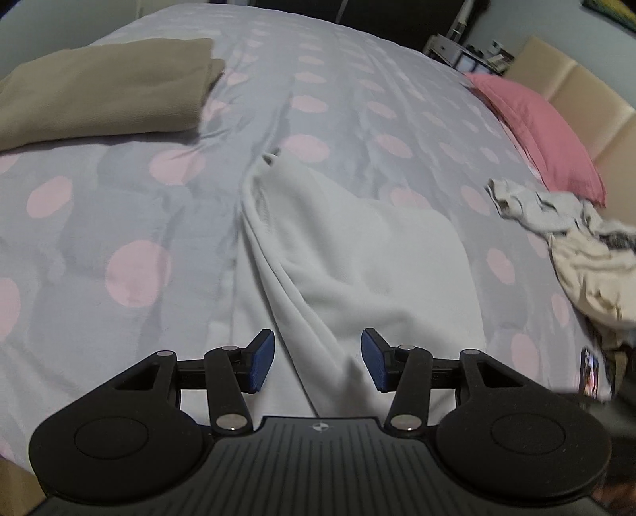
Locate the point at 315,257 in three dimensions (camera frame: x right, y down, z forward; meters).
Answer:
(-0.005, -0.004, 0.236)

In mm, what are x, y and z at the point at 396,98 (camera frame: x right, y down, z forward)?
(199, -429, 675)

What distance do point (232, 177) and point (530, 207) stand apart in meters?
0.659

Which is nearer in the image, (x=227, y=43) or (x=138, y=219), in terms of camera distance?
(x=138, y=219)

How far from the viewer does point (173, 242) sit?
0.270 metres

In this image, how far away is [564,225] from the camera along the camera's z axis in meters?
0.540

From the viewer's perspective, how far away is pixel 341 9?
5.331 feet

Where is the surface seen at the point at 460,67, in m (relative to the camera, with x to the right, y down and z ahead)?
(0.886, -1.235, 1.420)

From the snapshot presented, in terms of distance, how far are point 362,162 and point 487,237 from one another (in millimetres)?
248

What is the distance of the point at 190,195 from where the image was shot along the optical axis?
12.04 inches

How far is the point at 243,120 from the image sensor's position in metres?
0.412

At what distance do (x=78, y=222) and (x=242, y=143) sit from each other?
242 mm

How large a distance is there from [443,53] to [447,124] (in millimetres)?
1423

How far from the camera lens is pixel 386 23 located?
1705mm

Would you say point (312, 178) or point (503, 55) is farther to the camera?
point (503, 55)

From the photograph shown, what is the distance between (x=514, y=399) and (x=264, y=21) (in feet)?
4.146

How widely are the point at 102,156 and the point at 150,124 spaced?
8.0 cm

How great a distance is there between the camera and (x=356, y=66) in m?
0.743

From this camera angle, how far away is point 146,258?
25.2 cm

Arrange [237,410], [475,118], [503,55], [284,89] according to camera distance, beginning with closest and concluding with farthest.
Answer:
[237,410] → [284,89] → [475,118] → [503,55]

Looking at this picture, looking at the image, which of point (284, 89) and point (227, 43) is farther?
point (227, 43)

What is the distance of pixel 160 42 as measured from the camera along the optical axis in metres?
0.362

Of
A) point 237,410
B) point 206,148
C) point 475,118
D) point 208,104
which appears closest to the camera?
point 237,410
